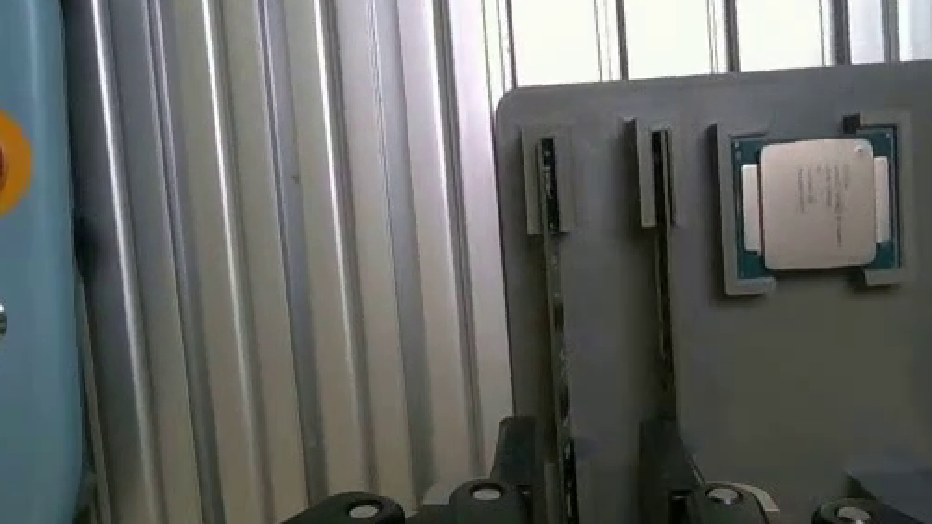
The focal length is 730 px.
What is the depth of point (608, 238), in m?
0.256
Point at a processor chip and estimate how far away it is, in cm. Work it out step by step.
Pixel: (817, 186)
Edge pixels: (815, 139), (822, 267)
Size in the image = √((822 − 815)² + (267 − 139)²) = 128 px
Actual size ≈ 4.2 cm
Distance = focal length × actual size ÷ size in the image = 730 × 4.2 ÷ 128 = 24.0 cm
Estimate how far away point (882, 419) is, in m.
0.257
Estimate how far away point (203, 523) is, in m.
0.270
